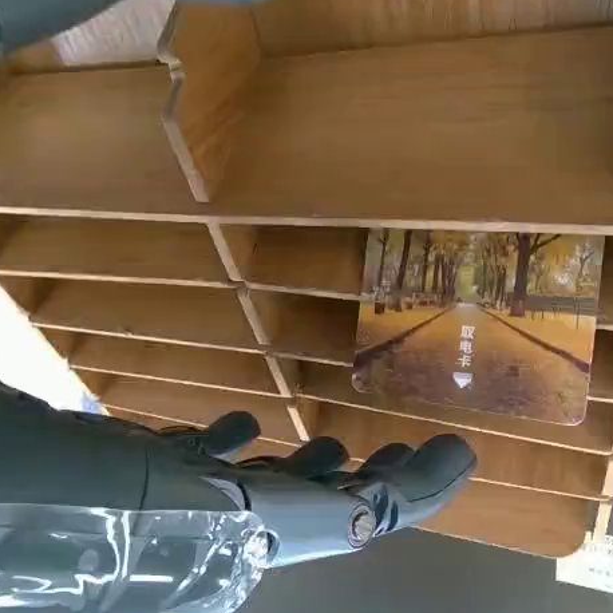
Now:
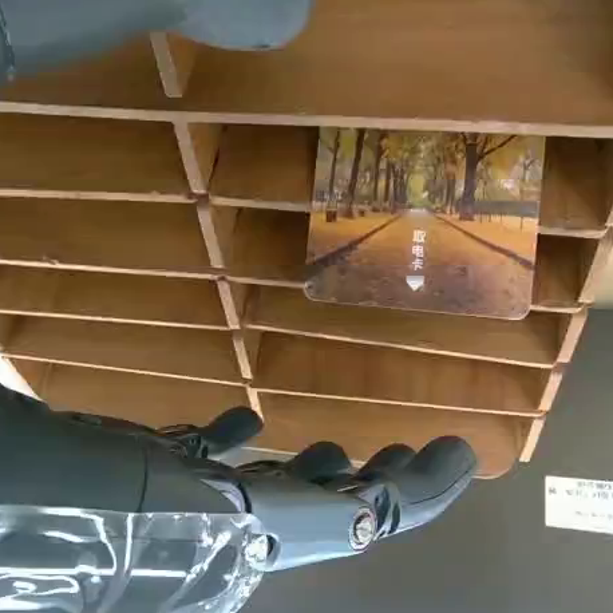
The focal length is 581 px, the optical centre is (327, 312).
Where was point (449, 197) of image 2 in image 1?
[499, 291]
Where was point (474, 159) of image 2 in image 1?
[526, 252]
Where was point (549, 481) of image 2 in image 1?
hidden
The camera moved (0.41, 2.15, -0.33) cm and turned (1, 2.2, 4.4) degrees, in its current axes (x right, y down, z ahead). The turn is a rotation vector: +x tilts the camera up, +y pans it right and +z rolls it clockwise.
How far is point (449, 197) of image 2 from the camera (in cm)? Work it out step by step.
Match in image 1: (499, 291)
Lens distortion: small
Without the rotation = (499, 291) rotated by (-1, -2.2, -4.4) degrees = (473, 289)
Parallax in y = 289 - 197 = 92 px
Pixels from centre = 289 - 312 = -23 px
Depth = (focal length * move down - pixels from centre * move ahead) / parallax = (581 * 2.15 - (-23) * (-0.33)) / 92 = (1249.15 - 7.59) / 92 = 1241.56 / 92 = 13.5 cm
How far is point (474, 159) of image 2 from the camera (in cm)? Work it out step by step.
Match in image 1: (526, 252)
Lens distortion: small
Without the rotation = (526, 252) rotated by (-1, -2.2, -4.4) degrees = (496, 249)
Parallax in y = 249 - 159 = 90 px
Pixels from centre = 249 - 312 = -63 px
Depth = (focal length * move down - pixels from centre * move ahead) / parallax = (581 * 2.15 - (-63) * (-0.33)) / 90 = (1249.15 - 20.79) / 90 = 1228.36 / 90 = 13.6 cm
